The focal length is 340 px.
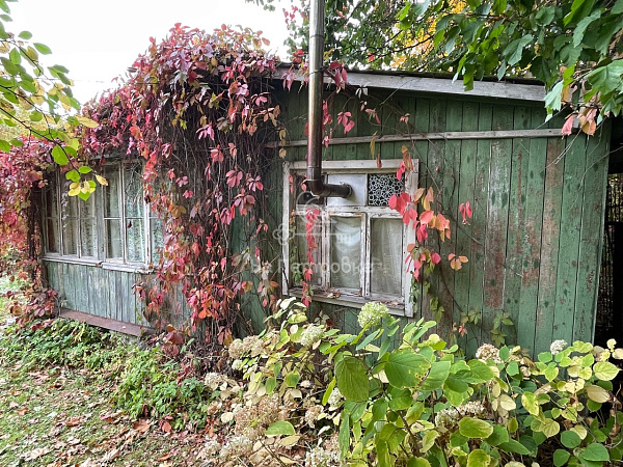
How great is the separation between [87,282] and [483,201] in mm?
5963

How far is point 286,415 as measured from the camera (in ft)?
6.54

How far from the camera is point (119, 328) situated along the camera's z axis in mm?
5012

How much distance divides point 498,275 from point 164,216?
3.62 m

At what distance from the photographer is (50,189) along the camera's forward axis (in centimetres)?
600

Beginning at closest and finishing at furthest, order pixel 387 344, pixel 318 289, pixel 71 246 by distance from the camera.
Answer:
pixel 387 344, pixel 318 289, pixel 71 246

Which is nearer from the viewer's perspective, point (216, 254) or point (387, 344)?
point (387, 344)

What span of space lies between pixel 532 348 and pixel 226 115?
367 centimetres

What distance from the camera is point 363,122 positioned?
3.31 meters

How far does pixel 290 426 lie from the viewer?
152 cm

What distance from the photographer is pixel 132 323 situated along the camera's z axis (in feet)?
16.6

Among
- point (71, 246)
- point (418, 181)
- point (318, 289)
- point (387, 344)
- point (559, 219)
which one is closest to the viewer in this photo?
point (387, 344)

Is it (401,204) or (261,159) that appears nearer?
(401,204)

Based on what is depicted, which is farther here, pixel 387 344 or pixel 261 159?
pixel 261 159

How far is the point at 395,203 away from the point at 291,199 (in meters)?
1.31

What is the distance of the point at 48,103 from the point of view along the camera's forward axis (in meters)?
1.41

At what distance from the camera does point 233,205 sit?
3.54m

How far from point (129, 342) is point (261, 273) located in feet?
8.88

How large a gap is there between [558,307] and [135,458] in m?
3.81

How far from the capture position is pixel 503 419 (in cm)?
178

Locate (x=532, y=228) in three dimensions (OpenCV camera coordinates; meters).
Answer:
(1.74, -0.04, 2.67)

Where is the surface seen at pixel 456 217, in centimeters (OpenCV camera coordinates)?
(126, -14, 294)

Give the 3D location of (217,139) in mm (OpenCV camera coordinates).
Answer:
(-1073, -1073, 3873)
